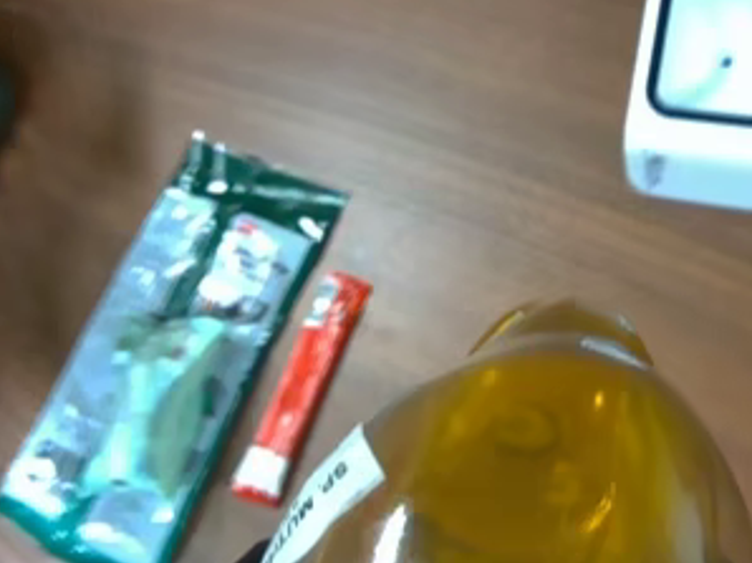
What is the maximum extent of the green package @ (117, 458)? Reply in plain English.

My estimate is 294 millimeters.

